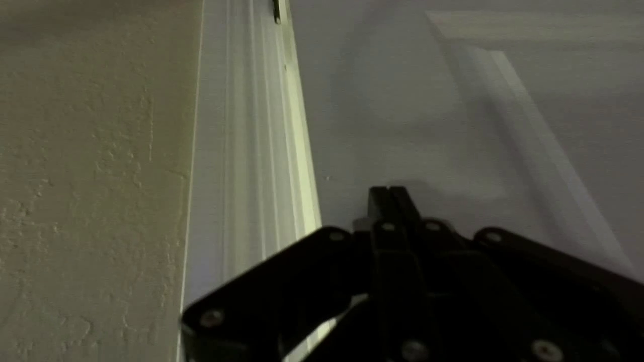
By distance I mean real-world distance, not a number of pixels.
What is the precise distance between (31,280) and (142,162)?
9.5 cm

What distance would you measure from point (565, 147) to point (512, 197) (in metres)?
0.050

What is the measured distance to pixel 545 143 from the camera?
20.5 centimetres

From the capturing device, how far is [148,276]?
0.723 ft

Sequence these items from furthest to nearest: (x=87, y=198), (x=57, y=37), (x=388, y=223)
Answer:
(x=57, y=37) → (x=87, y=198) → (x=388, y=223)

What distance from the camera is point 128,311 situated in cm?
20.9

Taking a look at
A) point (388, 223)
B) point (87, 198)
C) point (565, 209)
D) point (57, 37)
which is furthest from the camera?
point (57, 37)

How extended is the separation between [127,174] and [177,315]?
10.8 centimetres

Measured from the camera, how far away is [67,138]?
26.8cm

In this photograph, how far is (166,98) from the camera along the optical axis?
296 millimetres

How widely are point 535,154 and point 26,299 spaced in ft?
0.968

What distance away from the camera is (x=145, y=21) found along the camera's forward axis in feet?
1.129

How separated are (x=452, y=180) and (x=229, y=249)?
136 millimetres

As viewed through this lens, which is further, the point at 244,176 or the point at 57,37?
the point at 57,37

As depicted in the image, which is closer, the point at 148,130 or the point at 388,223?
the point at 388,223

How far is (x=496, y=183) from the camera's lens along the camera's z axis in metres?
0.191

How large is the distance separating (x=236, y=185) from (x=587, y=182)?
0.204 meters

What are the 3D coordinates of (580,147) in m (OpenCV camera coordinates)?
(0.142, -0.019, 0.204)

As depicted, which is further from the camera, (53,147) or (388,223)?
(53,147)

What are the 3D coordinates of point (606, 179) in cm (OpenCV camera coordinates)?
(14.7, -0.2, 19.3)

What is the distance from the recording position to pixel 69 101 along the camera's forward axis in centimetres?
28.7

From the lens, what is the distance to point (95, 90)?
0.295m

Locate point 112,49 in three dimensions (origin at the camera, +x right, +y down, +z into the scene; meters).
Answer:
(-0.184, -0.116, 0.321)
